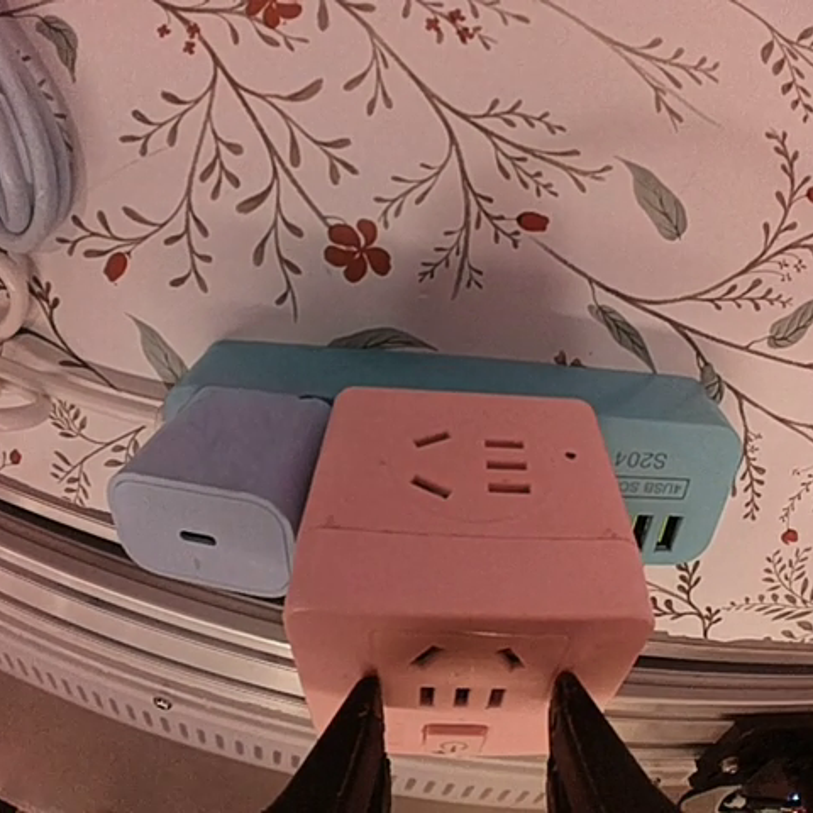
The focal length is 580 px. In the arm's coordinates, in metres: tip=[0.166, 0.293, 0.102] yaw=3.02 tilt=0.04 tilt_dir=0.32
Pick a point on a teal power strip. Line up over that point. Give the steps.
Teal power strip: at (676, 449)
Spot straight below the gripper: (464, 700)
Offset right in the image ≈ 0.055 m
Offset up in the image ≈ 0.014 m
Image right, in the arm's axes = (cos(yaw), sin(yaw)) = (cos(3.02), sin(3.02)) = (-0.993, 0.121)
Image up, in the arm's axes = (-sin(yaw), cos(yaw)) = (-0.121, -0.993)
Move = offset right × image right + offset up × image up = 0.055 × (-0.993, 0.121) + 0.014 × (-0.121, -0.993) = (-0.056, -0.007) m
Goal = tip + move = (0.166, 0.293) + (-0.056, -0.007) = (0.110, 0.286) m
Distance to move = √((-0.056)² + (-0.007)²) = 0.056 m
Lined up already (within 0.02 m)? 0.056 ≥ 0.02, so no
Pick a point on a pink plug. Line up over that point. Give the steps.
Pink plug: at (468, 568)
Spot straight below the gripper: (464, 700)
Offset right in the image ≈ 0.001 m
Offset up in the image ≈ 0.027 m
Image right, in the arm's axes = (cos(yaw), sin(yaw)) = (cos(3.02), sin(3.02)) = (-0.993, 0.121)
Image up, in the arm's axes = (-sin(yaw), cos(yaw)) = (-0.121, -0.993)
Move = offset right × image right + offset up × image up = 0.001 × (-0.993, 0.121) + 0.027 × (-0.121, -0.993) = (-0.004, -0.027) m
Goal = tip + move = (0.166, 0.293) + (-0.004, -0.027) = (0.162, 0.266) m
Distance to move = √((-0.004)² + (-0.027)²) = 0.027 m
Lined up already (within 0.02 m)? 0.027 ≥ 0.02, so no
